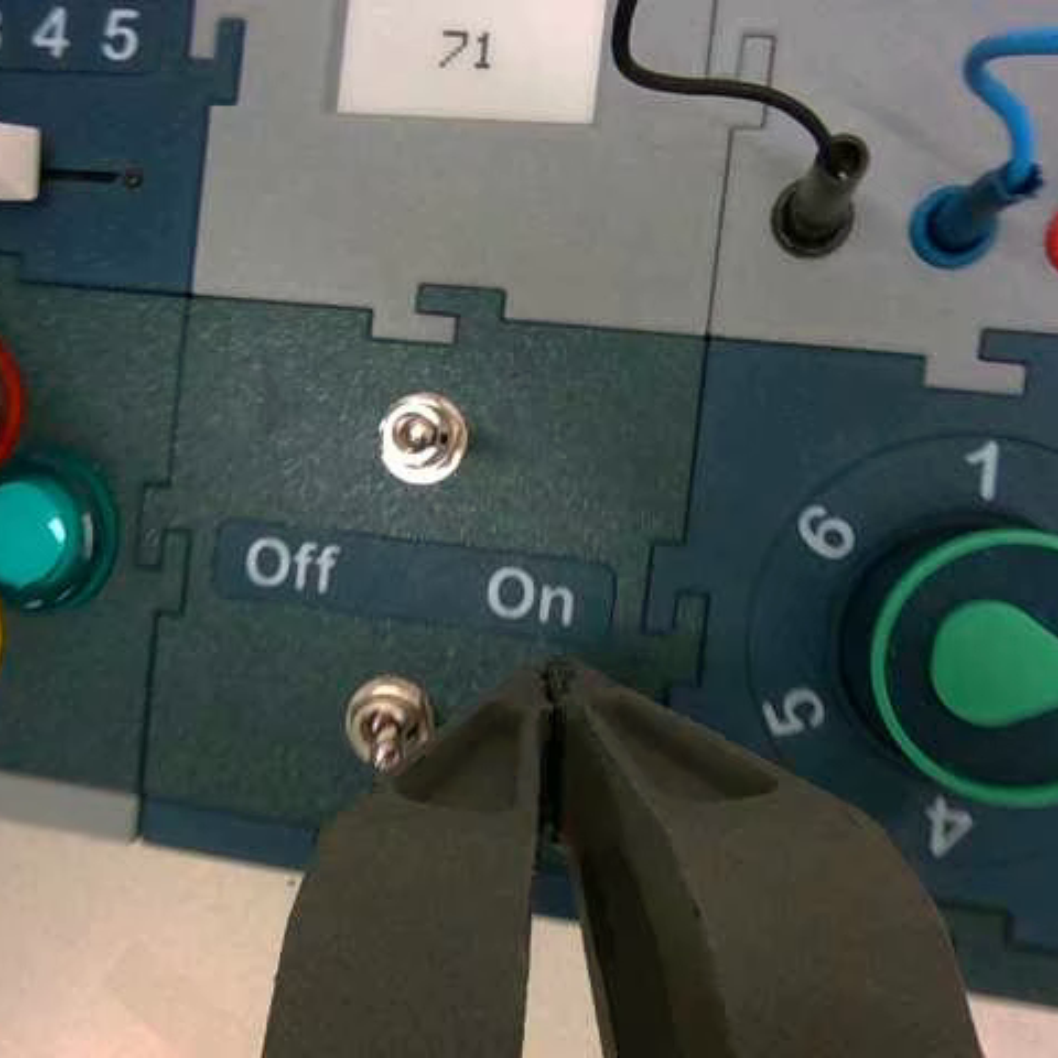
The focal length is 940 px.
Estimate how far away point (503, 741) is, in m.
0.10
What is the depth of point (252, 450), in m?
0.18
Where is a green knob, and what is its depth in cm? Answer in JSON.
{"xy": [1026, 668], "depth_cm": 14.1}
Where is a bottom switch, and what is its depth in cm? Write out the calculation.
Location: (389, 724)
Opposite edges: (354, 753), (419, 687)
Apparent size = sqrt((419 - 354)^2 + (753 - 687)^2) = 93 px
Actual size: about 1.8 cm
Depth = focal length * actual size / apparent size = 940 * 1.8 / 93 = 18.2 cm
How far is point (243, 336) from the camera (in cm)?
18.2
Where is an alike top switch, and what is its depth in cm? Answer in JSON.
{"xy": [422, 441], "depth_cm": 17.4}
